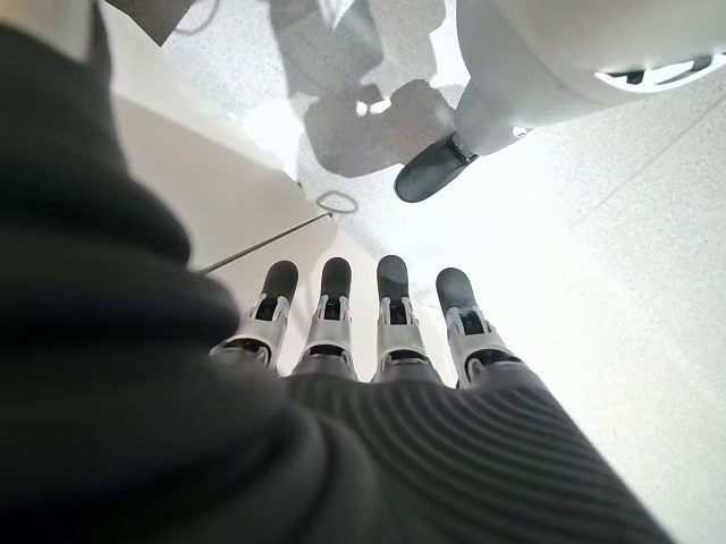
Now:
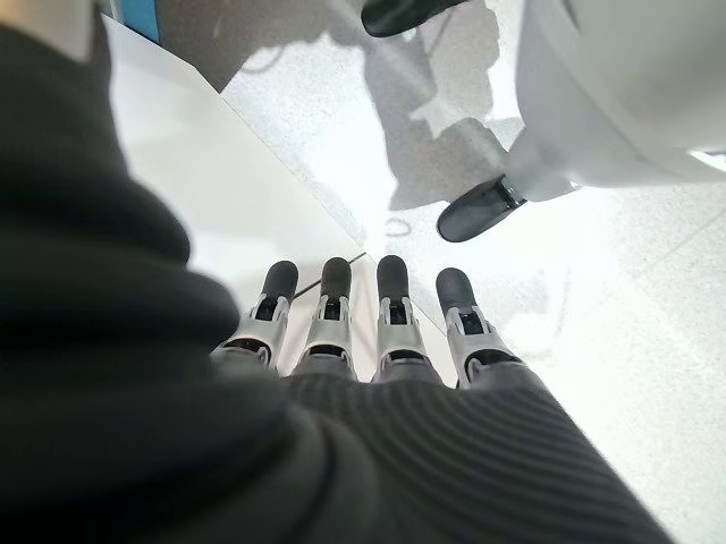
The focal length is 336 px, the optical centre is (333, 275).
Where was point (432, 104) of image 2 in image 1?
[386, 62]
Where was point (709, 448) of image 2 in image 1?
[635, 375]
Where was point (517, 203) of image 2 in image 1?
[468, 159]
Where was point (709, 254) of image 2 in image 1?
[634, 203]
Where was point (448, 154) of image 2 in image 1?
[403, 114]
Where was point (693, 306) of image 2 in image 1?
[620, 251]
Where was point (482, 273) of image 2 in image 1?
[438, 234]
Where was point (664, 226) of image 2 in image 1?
[596, 179]
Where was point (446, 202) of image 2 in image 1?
[402, 164]
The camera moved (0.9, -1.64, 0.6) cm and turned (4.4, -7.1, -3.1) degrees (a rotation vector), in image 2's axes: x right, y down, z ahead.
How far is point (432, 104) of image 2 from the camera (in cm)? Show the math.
In image 1: (386, 62)
Lens distortion: small
Without the rotation = (386, 62) rotated by (-4.4, 7.1, 3.1) degrees = (437, 95)
Disparity in y = 95 - 104 = -9 px, too small to triangulate
Depth by eye: about 50.9 cm
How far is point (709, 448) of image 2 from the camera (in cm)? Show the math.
In image 1: (635, 375)
Lens distortion: too large to triangulate
Depth by eye: about 46.8 cm
